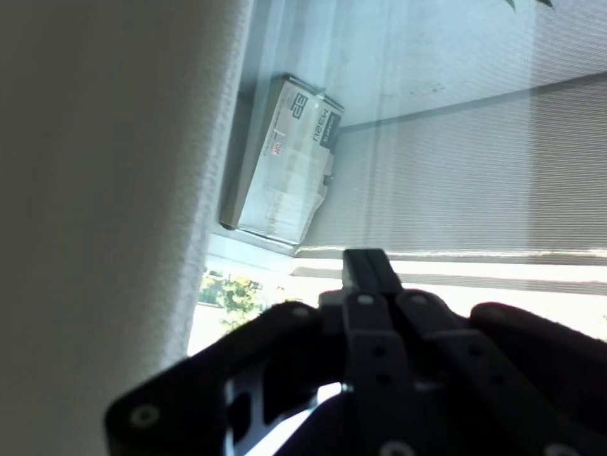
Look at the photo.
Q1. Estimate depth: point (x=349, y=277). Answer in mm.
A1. 150 millimetres

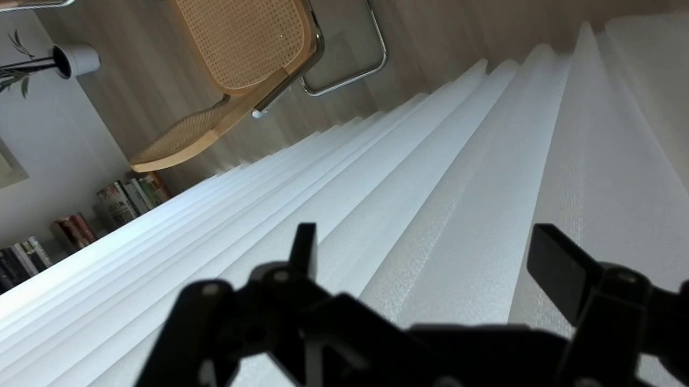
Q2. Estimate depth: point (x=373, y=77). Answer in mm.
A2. 1457 millimetres

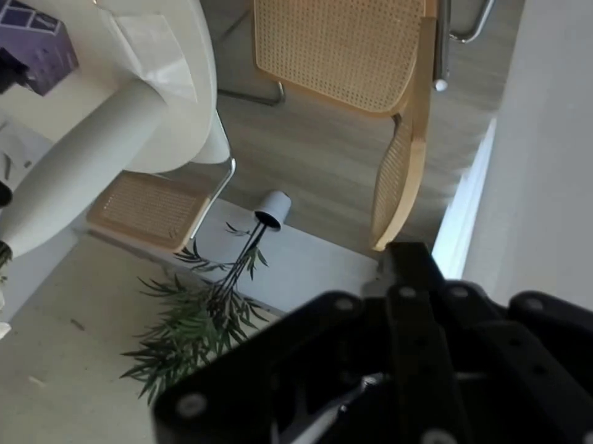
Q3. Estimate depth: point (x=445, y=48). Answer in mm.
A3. 723 millimetres

